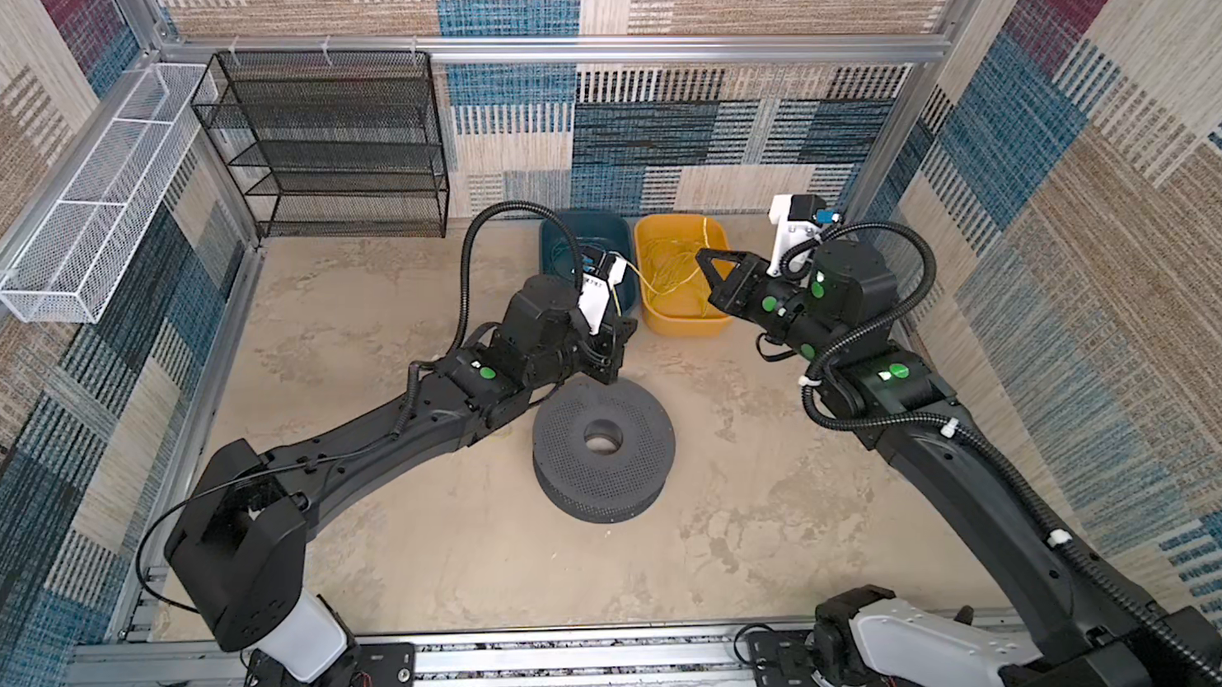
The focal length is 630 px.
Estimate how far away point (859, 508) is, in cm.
88.0
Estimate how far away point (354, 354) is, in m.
1.05
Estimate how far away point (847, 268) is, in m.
0.55
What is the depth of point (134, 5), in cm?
88.9
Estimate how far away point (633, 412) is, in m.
0.90
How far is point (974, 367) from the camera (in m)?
0.95
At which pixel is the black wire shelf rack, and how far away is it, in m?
(312, 142), 1.122 m
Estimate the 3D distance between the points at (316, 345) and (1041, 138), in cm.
109.9
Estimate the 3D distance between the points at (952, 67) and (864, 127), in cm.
16.7
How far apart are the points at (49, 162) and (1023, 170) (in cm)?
124.8
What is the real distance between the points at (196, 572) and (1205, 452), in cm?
92.5
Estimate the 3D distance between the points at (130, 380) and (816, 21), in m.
1.16
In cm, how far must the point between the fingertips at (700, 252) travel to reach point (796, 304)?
14.5
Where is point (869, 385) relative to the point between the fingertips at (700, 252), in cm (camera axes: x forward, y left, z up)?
-21.8, -8.3, -12.3
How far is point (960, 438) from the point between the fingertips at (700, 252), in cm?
32.8
